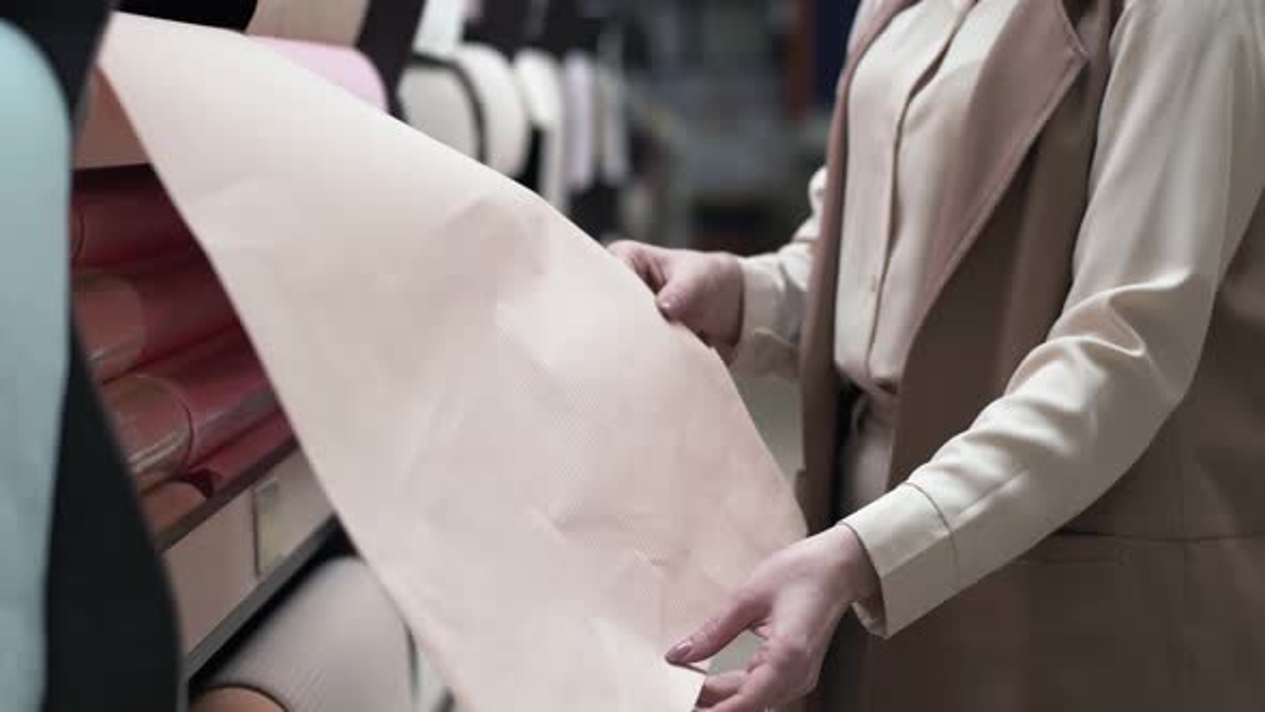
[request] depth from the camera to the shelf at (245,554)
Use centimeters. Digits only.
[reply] 176.5
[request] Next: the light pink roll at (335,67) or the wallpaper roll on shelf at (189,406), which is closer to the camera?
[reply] wallpaper roll on shelf
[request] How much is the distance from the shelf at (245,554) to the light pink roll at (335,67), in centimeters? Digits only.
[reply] 46.0
